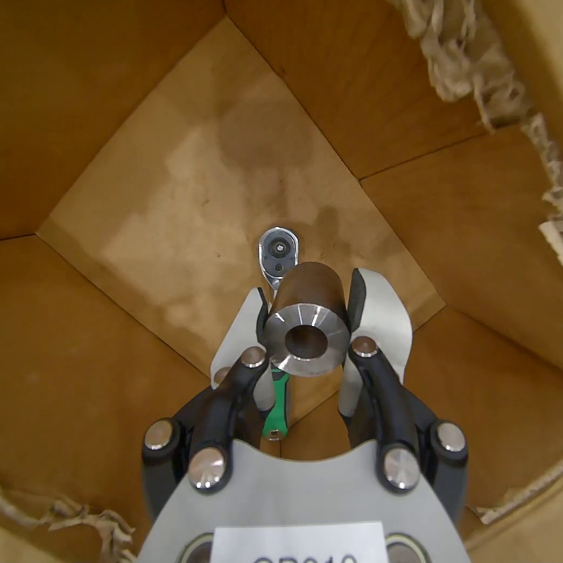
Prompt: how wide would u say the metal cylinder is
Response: 0.032 metres

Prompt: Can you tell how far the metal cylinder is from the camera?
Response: 0.106 metres

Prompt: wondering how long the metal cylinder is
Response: 0.053 metres

